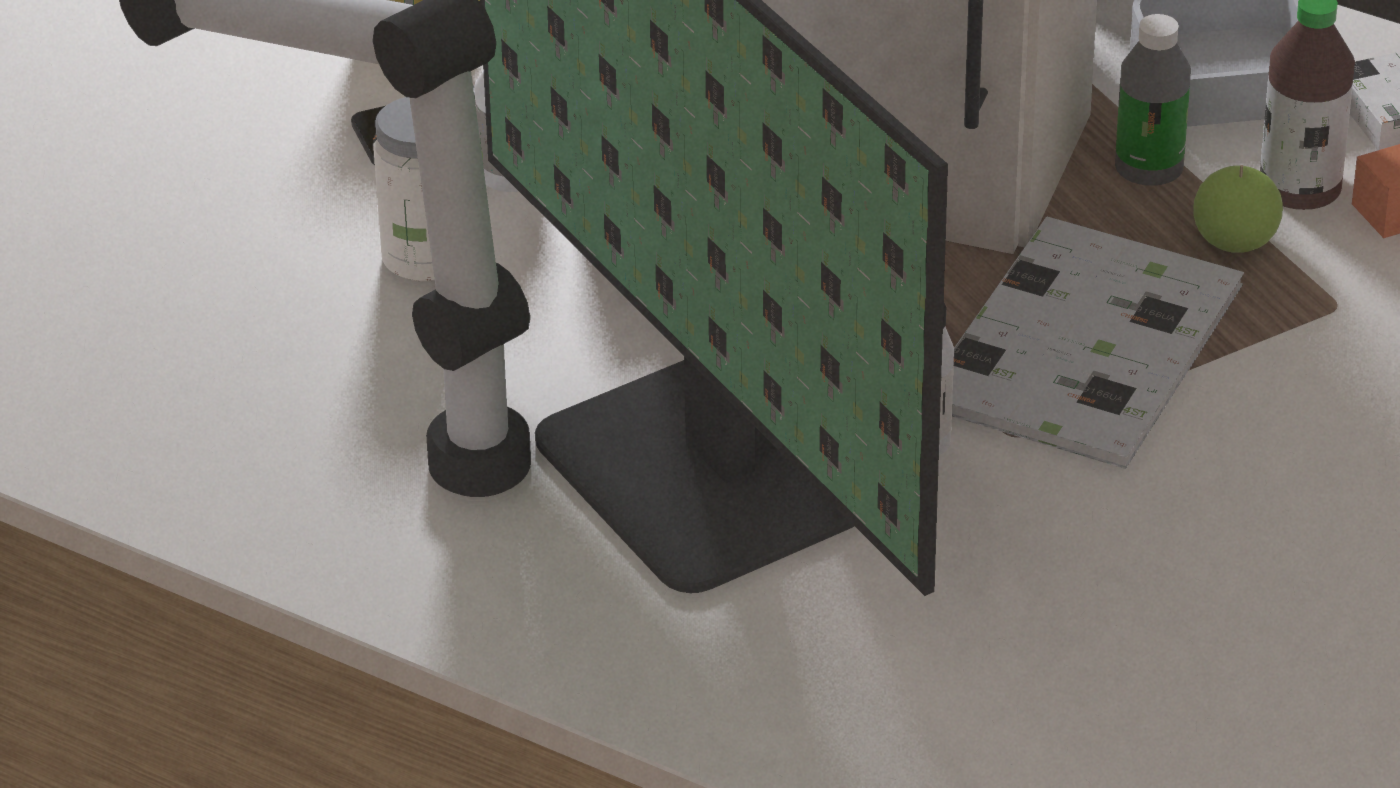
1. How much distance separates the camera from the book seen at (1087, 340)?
326 cm.
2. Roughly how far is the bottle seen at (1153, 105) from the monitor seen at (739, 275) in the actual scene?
53 cm.
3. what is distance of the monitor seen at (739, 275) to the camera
298 cm.
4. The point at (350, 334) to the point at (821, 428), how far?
49 cm.
